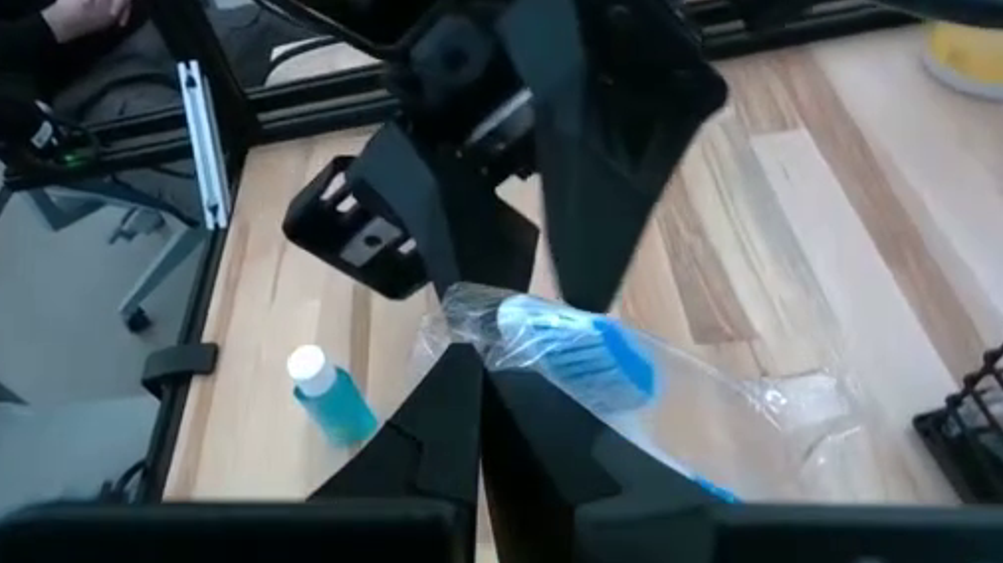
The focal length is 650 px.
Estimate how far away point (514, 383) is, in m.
0.088
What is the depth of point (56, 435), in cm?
74.5
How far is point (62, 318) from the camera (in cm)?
172.5
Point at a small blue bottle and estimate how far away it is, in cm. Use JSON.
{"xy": [326, 389], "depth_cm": 37.8}
